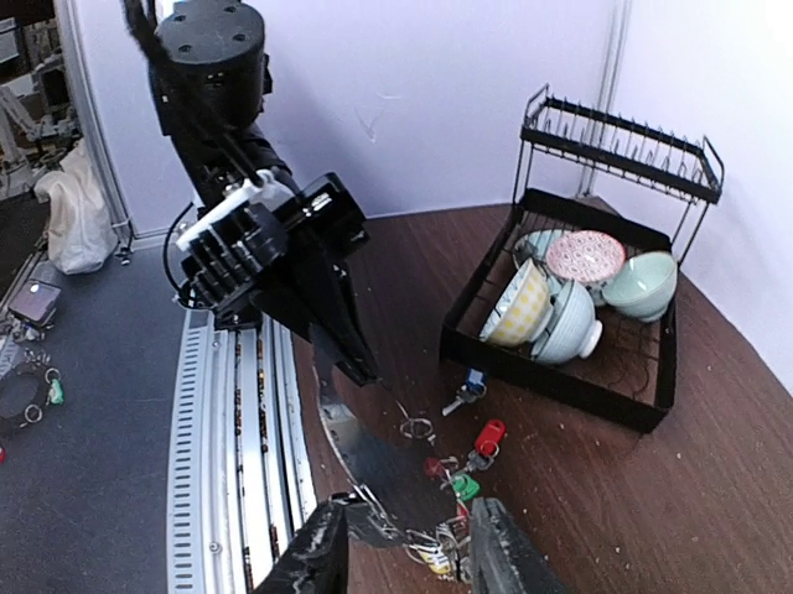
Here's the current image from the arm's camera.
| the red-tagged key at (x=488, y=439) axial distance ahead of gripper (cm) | 27.2 |
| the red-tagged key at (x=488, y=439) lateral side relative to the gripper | right |
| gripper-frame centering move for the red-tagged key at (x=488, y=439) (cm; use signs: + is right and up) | [9.3, -23.0] |
